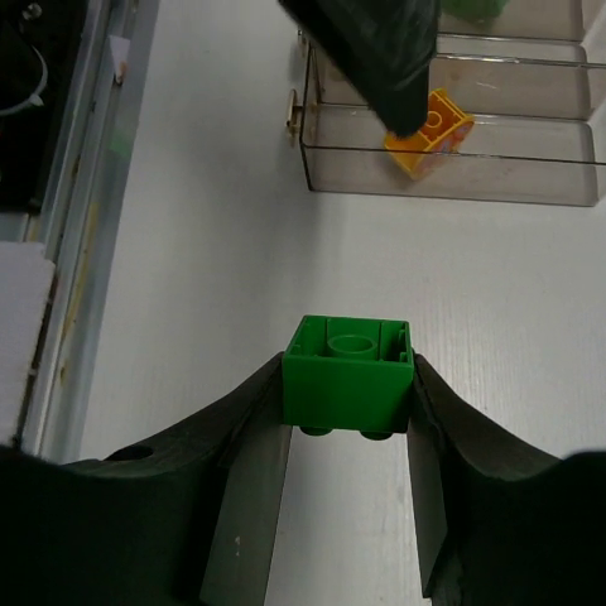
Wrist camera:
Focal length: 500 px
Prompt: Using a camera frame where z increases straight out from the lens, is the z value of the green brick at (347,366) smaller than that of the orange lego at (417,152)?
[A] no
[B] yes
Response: B

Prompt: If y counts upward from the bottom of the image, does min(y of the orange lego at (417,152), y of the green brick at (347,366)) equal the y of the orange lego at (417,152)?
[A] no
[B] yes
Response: A

